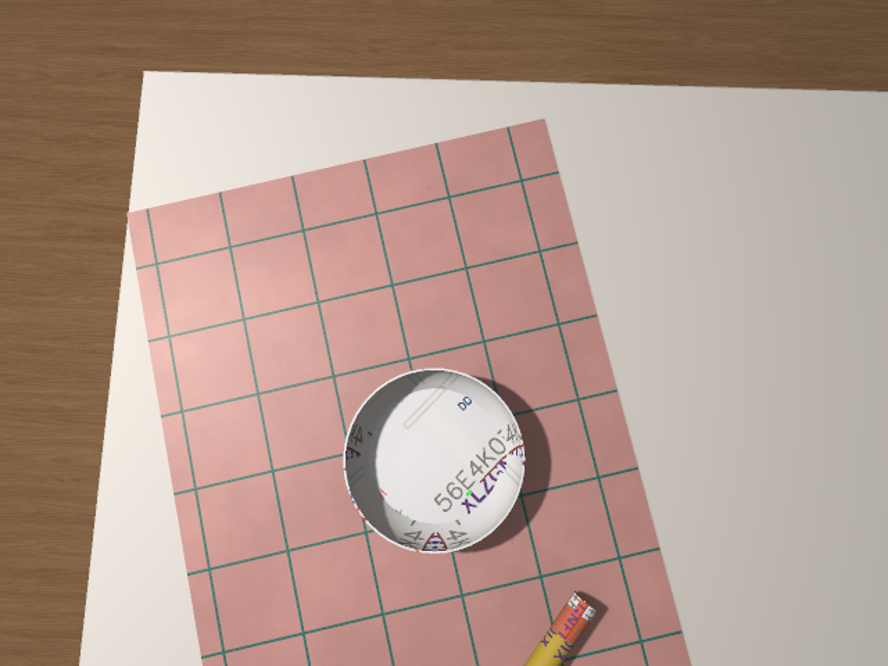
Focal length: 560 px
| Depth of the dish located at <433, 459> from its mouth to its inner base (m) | 0.027 meters |
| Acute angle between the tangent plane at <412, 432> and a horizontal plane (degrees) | 0 deg |
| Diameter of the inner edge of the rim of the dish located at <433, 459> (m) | 0.117 meters |
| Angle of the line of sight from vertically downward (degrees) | 7 deg |
